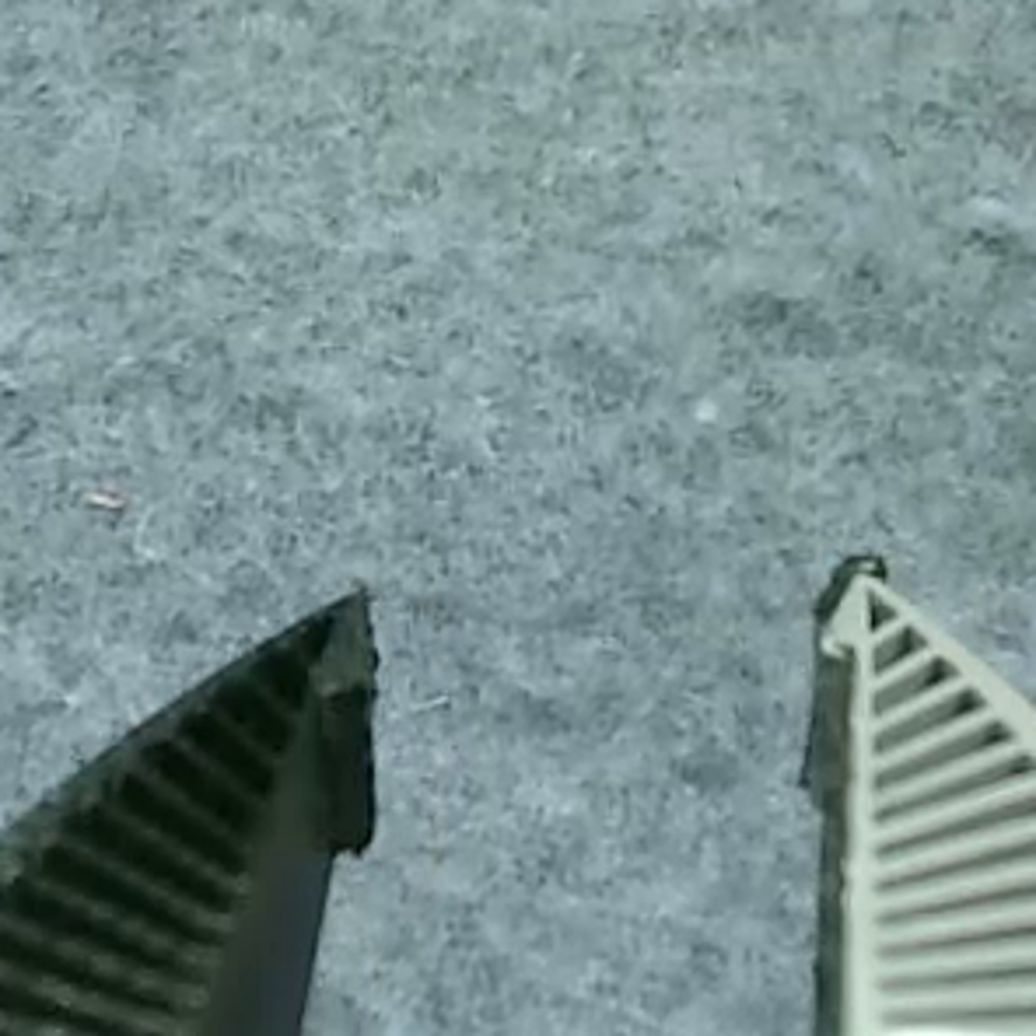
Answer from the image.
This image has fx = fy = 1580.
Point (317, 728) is 54 millimetres above the table.
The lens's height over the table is 168 millimetres.
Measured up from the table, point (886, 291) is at 0 millimetres.
